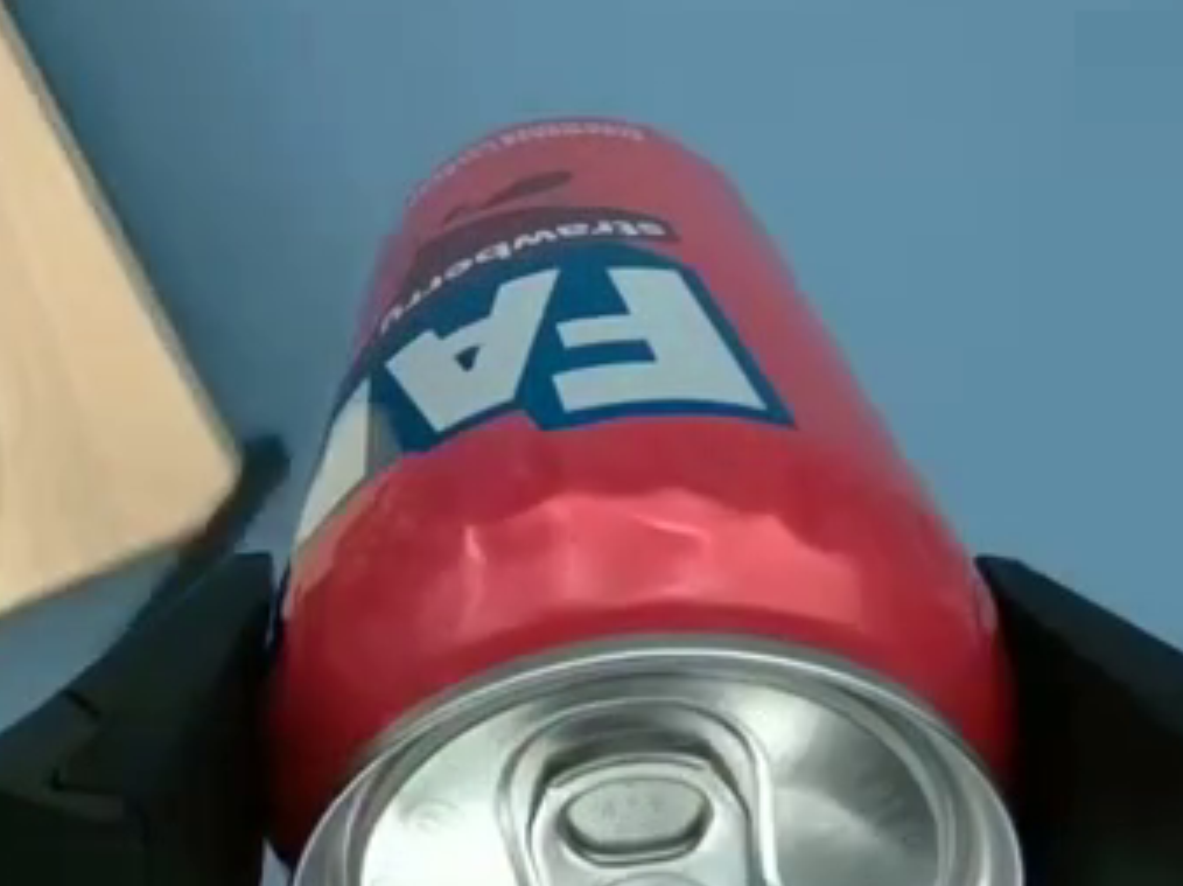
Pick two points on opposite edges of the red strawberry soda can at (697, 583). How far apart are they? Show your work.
True size ≈ 5.2 cm
Edges: (288, 583), (978, 583)
Apparent size = 978 - 288 = 690 px
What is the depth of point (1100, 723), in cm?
8.3
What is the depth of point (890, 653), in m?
0.077
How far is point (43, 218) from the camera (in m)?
0.267
